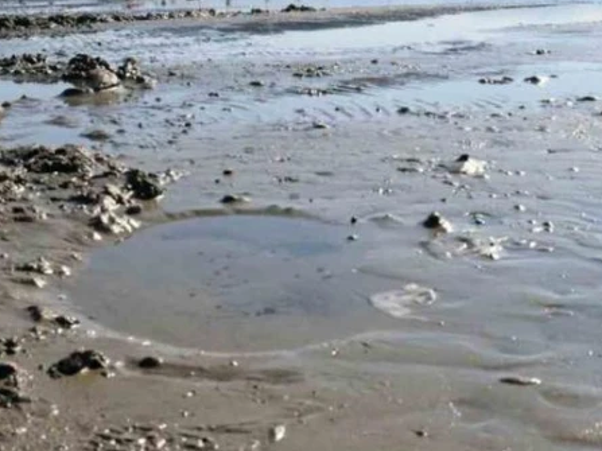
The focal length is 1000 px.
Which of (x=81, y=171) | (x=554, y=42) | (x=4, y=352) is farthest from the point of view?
(x=554, y=42)

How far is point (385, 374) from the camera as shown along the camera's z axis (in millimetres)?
4133

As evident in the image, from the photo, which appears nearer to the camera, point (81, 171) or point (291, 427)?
point (291, 427)

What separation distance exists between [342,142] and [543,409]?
5263mm

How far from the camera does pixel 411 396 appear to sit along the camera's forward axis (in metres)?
3.93

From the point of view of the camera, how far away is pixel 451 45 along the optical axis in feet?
56.5

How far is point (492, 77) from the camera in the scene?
13.1 m

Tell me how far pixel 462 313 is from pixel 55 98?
23.9 ft

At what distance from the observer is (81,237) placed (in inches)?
231

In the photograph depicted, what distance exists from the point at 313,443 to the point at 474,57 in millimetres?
12609

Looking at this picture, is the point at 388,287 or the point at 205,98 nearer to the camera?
the point at 388,287

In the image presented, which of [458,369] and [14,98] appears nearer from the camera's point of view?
[458,369]

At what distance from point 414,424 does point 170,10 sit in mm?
23885

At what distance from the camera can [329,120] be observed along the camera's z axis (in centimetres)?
993

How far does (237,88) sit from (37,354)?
824 cm

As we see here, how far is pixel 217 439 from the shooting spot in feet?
11.5

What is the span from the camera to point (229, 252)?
5768 millimetres

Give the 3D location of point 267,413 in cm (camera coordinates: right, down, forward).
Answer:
(-13, 70, 374)

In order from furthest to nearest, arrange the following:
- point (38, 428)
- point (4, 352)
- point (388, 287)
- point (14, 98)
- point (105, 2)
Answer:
point (105, 2) → point (14, 98) → point (388, 287) → point (4, 352) → point (38, 428)

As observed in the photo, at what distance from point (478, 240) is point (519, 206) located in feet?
2.91

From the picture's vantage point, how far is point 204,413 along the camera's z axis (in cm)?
370

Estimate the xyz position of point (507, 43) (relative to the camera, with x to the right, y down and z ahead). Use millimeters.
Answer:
(3592, -3189, 17549)

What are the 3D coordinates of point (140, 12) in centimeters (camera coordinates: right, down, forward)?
(-411, -546, 2515)
